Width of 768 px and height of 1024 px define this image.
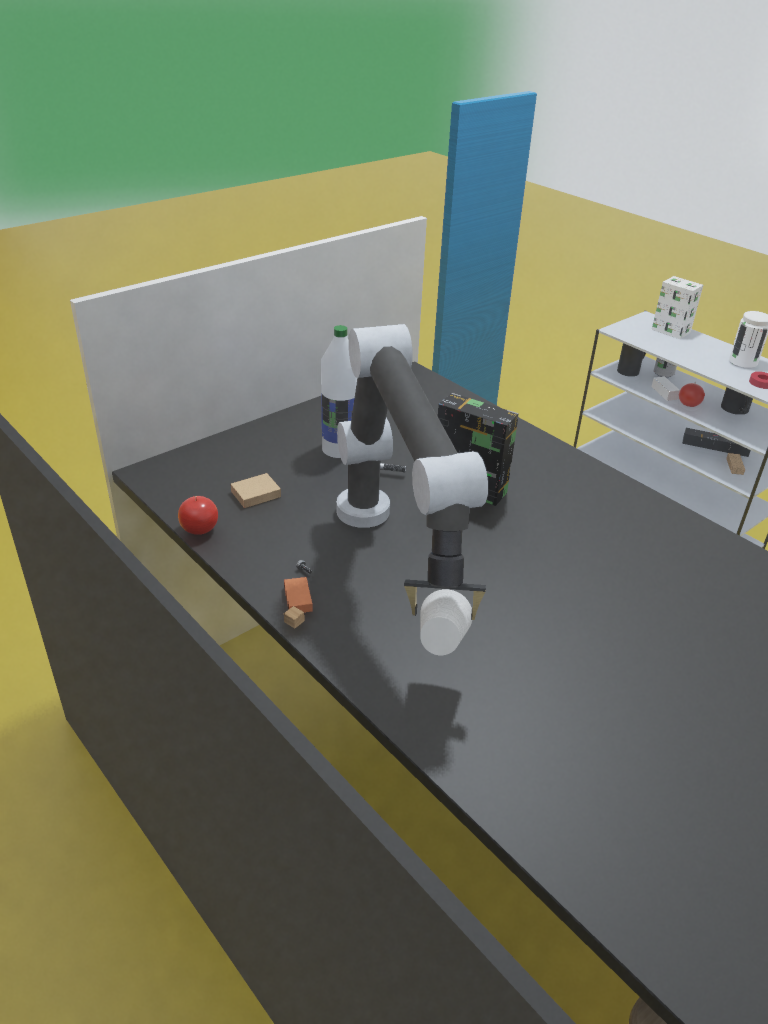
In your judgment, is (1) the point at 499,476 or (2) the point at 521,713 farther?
(1) the point at 499,476

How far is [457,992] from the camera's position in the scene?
0.88 meters

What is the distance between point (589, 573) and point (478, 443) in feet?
1.18

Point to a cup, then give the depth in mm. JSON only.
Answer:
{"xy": [444, 621], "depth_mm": 1292}

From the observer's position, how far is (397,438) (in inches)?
81.18

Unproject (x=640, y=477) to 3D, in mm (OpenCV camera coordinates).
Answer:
(828, -111, 2690)

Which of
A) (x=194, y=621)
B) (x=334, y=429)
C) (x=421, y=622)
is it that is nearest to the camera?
(x=194, y=621)

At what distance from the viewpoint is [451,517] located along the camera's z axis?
4.211ft

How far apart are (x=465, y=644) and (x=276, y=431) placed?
82.9cm

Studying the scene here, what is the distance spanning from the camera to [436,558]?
4.289 feet

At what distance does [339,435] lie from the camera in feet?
5.59

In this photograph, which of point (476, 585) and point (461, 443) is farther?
point (461, 443)

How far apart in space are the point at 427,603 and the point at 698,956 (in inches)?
24.19

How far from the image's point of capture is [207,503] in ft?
5.58

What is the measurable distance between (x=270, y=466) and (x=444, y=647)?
80.1 cm

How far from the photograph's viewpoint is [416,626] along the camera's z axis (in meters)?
1.53

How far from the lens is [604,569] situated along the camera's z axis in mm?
1682

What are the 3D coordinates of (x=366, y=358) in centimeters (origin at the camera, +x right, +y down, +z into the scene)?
(-3.0, -26.6, 144.5)
